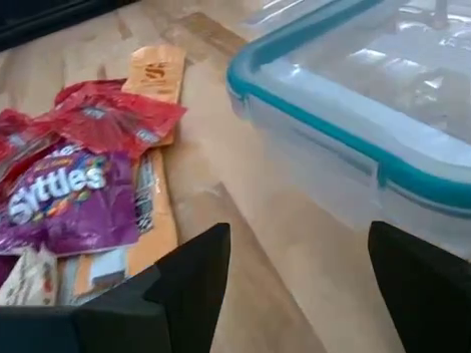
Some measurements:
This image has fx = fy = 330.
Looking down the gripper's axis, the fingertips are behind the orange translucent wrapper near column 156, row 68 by 20.8 cm.
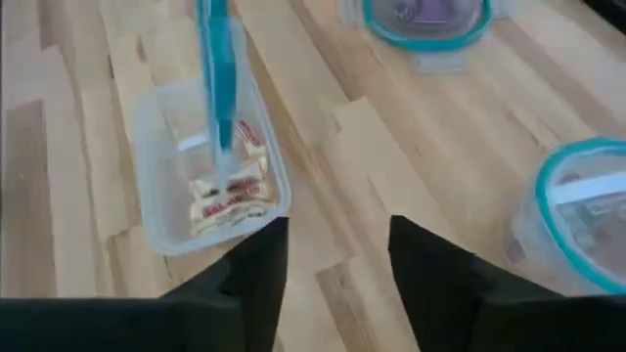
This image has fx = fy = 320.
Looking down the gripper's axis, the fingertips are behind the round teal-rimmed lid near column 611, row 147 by 10.6 cm.
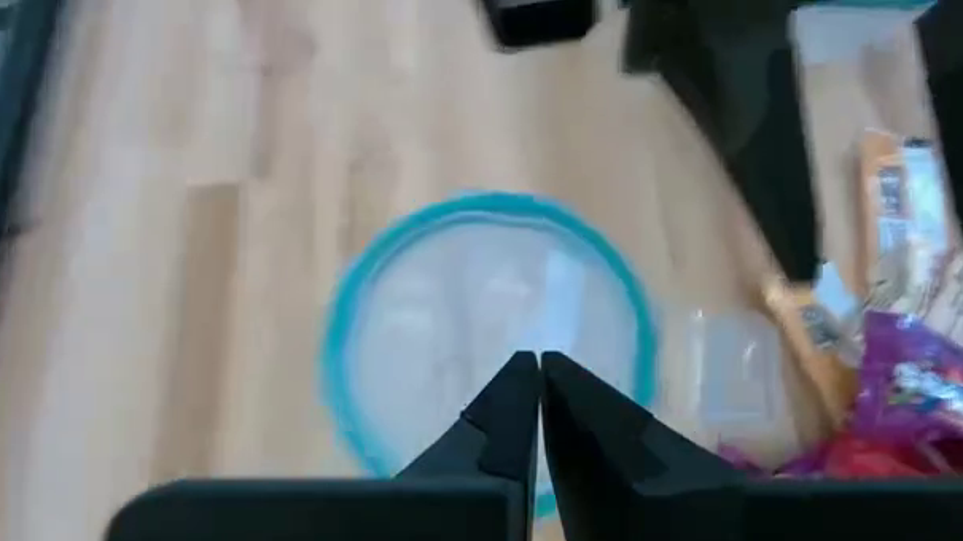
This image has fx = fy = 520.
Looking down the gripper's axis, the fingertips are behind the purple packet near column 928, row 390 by 7.8 cm.
